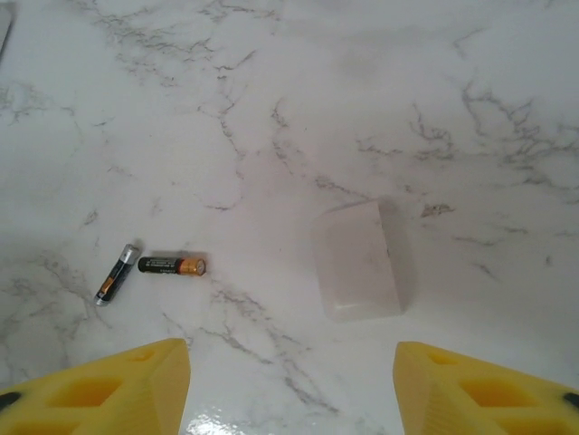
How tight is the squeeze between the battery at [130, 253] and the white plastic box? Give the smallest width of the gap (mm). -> 114 mm
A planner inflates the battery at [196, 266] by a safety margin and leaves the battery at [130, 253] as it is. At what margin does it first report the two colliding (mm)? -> 10 mm
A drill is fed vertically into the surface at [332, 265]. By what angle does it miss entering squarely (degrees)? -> 0 degrees
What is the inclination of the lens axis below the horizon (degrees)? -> 66 degrees
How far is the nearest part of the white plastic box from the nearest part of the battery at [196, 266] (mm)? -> 65 mm
